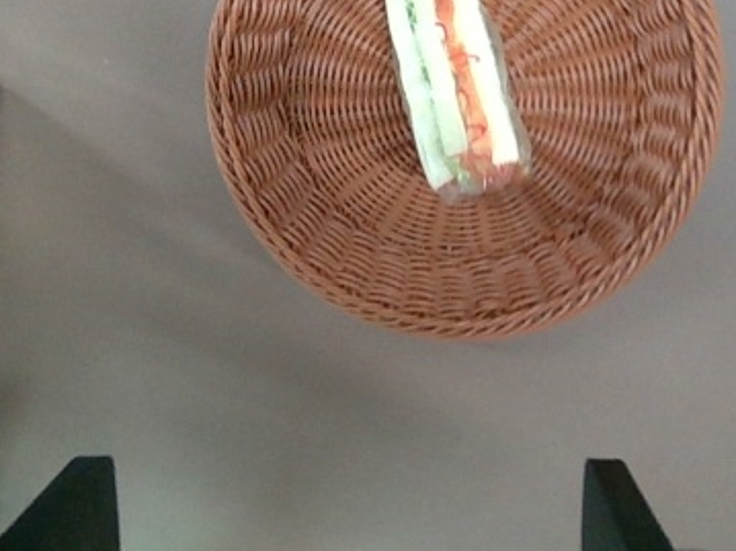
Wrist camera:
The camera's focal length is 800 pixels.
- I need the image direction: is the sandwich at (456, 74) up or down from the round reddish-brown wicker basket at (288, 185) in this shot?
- up
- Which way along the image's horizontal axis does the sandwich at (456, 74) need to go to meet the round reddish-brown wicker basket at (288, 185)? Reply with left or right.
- left
